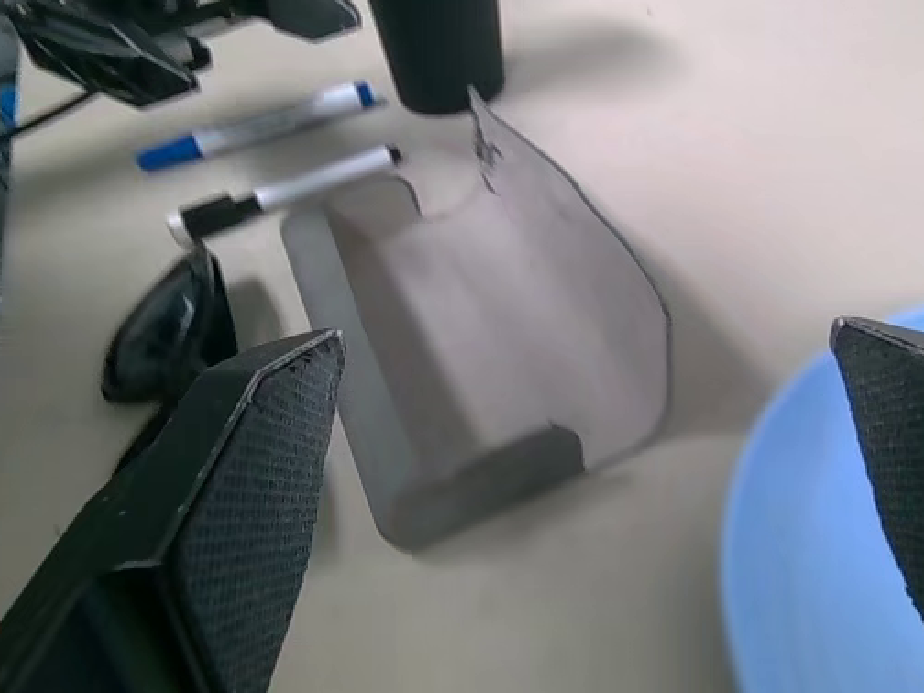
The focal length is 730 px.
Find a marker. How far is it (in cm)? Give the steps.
Pixel: (349, 99)
Opposite edges: (140, 165), (370, 92)
Size in pixels = sqrt((370 - 140)^2 + (165 - 92)^2) = 241 px
Real size ≈ 13.1 cm
Distance = focal length * real size / size in pixels = 730 * 13.1 / 241 = 39.7 cm
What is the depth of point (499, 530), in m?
0.204
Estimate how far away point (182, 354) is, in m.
0.264
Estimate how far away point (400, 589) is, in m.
0.196
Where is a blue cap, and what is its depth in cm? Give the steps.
Pixel: (182, 151)
Opposite edges: (140, 165), (199, 145)
Size in pixels = sqrt((199 - 140)^2 + (165 - 145)^2) = 62 px
Real size ≈ 3.3 cm
Distance = focal length * real size / size in pixels = 730 * 3.3 / 62 = 38.9 cm
